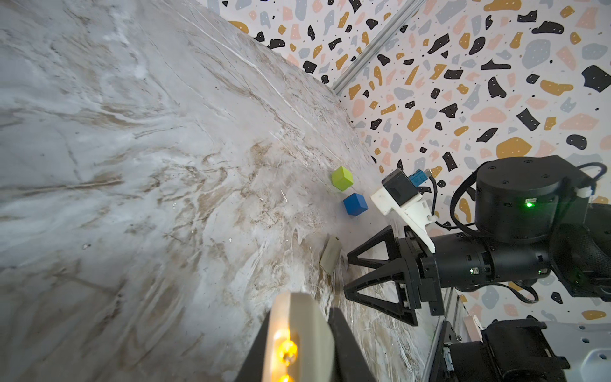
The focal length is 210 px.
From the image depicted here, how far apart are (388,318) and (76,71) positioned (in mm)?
462

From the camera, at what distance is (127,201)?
0.560 ft

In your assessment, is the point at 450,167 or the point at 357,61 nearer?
the point at 450,167

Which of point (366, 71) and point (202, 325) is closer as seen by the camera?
point (202, 325)

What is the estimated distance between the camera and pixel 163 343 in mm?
146

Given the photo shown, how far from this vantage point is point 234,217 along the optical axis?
232 mm

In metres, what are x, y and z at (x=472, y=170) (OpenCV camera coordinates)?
(0.490, -0.082, 0.615)

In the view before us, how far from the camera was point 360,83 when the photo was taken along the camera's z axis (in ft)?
2.578

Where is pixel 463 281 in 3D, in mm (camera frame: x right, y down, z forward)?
(179, 84, 237)

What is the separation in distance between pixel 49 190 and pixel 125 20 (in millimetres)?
233

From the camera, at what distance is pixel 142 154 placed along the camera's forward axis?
19.6cm

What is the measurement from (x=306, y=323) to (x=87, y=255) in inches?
6.34

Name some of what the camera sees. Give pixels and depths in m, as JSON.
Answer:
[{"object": "blue cube", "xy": [355, 204], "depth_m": 0.403}, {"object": "remote control", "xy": [298, 344], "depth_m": 0.061}, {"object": "cream battery cover", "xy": [330, 255], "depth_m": 0.312}, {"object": "green cube", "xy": [342, 177], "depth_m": 0.411}]

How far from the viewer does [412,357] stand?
33.6 cm

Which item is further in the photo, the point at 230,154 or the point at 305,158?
the point at 305,158

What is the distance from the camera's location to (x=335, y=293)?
0.932 ft

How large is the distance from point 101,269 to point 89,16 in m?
0.258

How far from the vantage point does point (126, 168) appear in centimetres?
18.2
